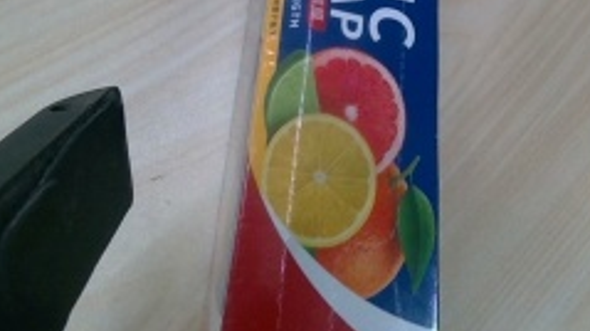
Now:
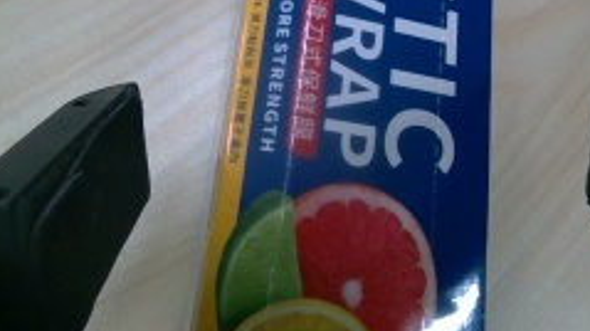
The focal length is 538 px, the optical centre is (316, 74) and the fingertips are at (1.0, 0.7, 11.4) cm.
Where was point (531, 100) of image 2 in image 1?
[476, 45]
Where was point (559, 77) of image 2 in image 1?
[497, 30]
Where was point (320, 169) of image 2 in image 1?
[329, 38]
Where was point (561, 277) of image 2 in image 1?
[502, 171]
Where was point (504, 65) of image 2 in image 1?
[455, 19]
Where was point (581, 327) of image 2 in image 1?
[518, 208]
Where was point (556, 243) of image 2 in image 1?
[498, 148]
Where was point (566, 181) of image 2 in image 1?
[504, 102]
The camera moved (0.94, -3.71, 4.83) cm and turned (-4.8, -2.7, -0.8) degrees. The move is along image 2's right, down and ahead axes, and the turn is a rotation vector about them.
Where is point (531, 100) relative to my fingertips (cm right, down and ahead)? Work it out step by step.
Same point in image 1: (476, 45)
Lens distortion: small
Without the rotation = (476, 45) rotated by (4.8, 2.7, 0.8) degrees = (506, 1)
Disparity in y = 1 - 100 = -99 px
Pixels from centre = 1 - 74 = -73 px
Depth = (focal length * move down - pixels from centre * move ahead) / disparity = (538 * (-3.71) - (-73) * 4.83) / (-99) = (-1995.98 - (-352.59)) / (-99) = -1643.39 / (-99) = 16.6 cm
Right of the camera = (x - centre x) * depth / focal length = (531 - 316) * 16.6 / 538 = 6.6 cm
Down from the camera = (y - centre y) * depth / focal length = (100 - 74) * 16.6 / 538 = 0.8 cm
Offset = (right, down, depth) - fingertips = (6.6, 0.8, 16.6) - (1.0, 0.7, 11.4) = (5.6, 0.1, 5.2) cm
If I closed now, would that point be between the fingertips? no
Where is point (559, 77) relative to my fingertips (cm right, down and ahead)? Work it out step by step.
Same point in image 1: (497, 30)
Lens distortion: small
Without the rotation = (497, 30) rotated by (4.8, 2.7, 0.8) degrees = (529, -14)
Disparity in y = -14 - 77 = -91 px
Pixels from centre = -14 - 74 = -88 px
Depth = (focal length * move down - pixels from centre * move ahead) / disparity = (538 * (-3.71) - (-88) * 4.83) / (-91) = (-1995.98 - (-425.04)) / (-91) = -1570.94 / (-91) = 17.3 cm
Right of the camera = (x - centre x) * depth / focal length = (559 - 316) * 17.3 / 538 = 7.8 cm
Down from the camera = (y - centre y) * depth / focal length = (77 - 74) * 17.3 / 538 = 0.1 cm
Offset = (right, down, depth) - fingertips = (7.8, 0.1, 17.3) - (1.0, 0.7, 11.4) = (6.8, -0.6, 5.9) cm
If I closed now, would that point be between the fingertips? no
